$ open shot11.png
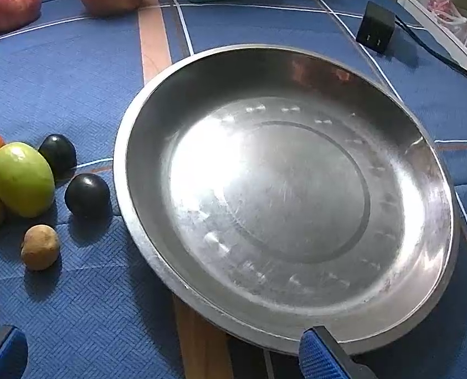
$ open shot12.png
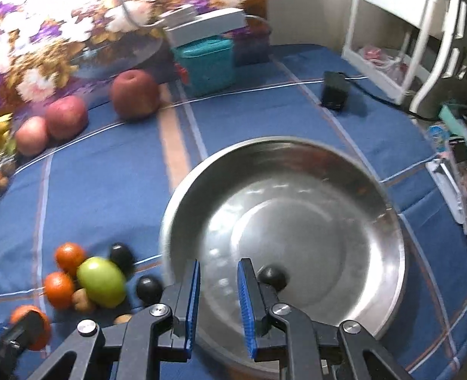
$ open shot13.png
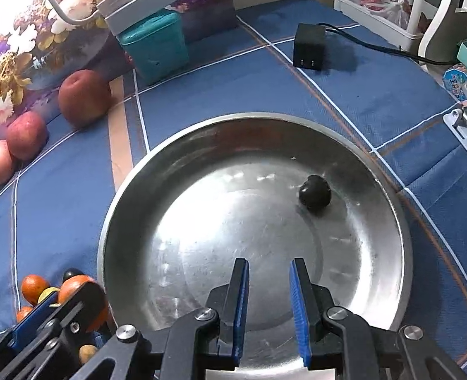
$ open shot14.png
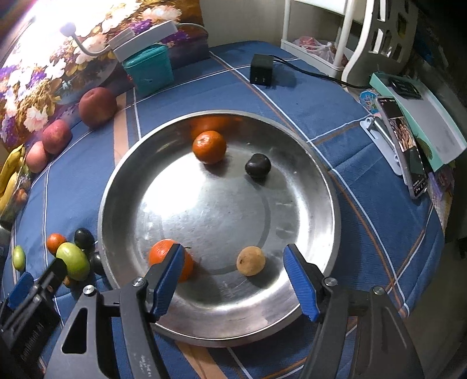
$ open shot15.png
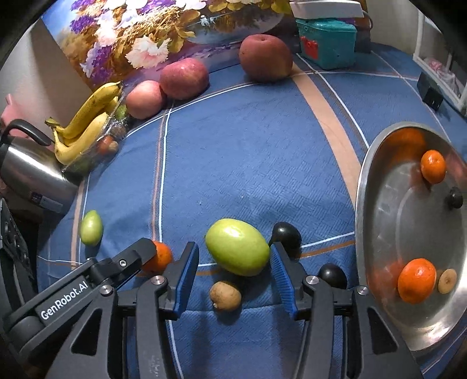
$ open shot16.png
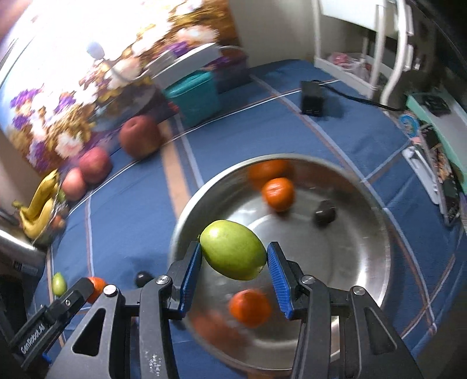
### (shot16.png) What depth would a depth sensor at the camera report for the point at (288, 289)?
Looks like 7.2 cm.

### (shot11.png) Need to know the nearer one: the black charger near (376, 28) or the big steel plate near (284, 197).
Going with the big steel plate.

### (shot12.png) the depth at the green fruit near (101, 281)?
The camera is 16.9 cm from the green fruit near (101, 281).

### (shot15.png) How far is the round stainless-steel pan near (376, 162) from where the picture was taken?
11.6 cm from the camera.

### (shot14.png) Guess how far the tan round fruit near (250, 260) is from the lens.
14.2 cm or so.

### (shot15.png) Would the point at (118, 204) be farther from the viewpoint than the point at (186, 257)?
Yes

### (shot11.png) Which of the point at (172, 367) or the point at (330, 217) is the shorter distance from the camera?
The point at (172, 367) is nearer the lens.

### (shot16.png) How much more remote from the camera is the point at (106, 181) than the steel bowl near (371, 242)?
I'd say 15.1 cm.

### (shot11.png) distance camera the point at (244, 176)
The camera is 23.4 cm from the point at (244, 176).

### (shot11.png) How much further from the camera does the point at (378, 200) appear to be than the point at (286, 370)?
That's about 7.1 cm.

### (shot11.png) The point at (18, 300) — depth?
About 16.4 cm from the camera.

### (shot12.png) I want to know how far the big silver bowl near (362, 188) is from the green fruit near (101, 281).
I get 27.9 cm.

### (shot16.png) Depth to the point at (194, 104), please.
Estimated at 26.9 cm.

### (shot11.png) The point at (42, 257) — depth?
Somewhere near 16.8 cm.

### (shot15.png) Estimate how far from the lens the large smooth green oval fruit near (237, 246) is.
Somewhere near 11.9 cm.

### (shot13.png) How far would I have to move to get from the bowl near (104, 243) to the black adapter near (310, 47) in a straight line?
About 29.9 cm.

